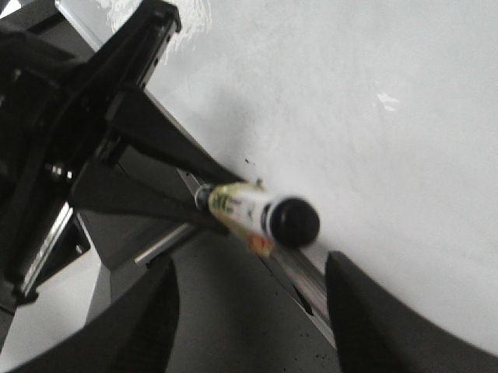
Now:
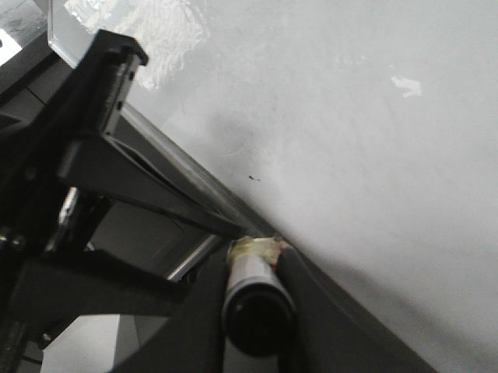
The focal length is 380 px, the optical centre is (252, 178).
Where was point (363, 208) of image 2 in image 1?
[345, 198]
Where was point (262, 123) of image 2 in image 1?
[265, 111]
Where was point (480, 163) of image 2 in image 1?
[449, 170]
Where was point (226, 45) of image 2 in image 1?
[240, 35]
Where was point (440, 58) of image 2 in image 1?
[430, 77]
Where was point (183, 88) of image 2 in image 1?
[191, 68]
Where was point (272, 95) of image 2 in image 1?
[278, 88]
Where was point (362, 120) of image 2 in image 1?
[356, 121]
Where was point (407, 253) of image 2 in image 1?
[377, 241]
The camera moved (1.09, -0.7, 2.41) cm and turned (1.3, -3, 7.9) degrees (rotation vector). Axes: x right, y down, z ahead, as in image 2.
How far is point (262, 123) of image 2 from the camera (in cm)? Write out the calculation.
Same point in image 1: (265, 111)
Lens distortion: small
With the camera's turn undone = (265, 111) rotated by (-1.3, 3, -7.9) degrees = (276, 117)
Disparity in x = 276 - 262 = 14 px
Pixels from centre = 276 - 252 = 24 px
Depth = (focal length · move right - pixels from centre · move ahead) / disparity = (380 · 1.09 - 24 · 2.41) / 14 = (414.2 - 57.84) / 14 = 356.36 / 14 = 25.5 cm
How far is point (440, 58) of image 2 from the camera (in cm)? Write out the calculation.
Same point in image 1: (430, 77)
Lens distortion: small
With the camera's turn undone = (430, 77) rotated by (-1.3, 3, -7.9) degrees = (438, 58)
Disparity in x = 438 - 440 = -2 px, too small to triangulate
Estimated depth ≈ 16.3 cm
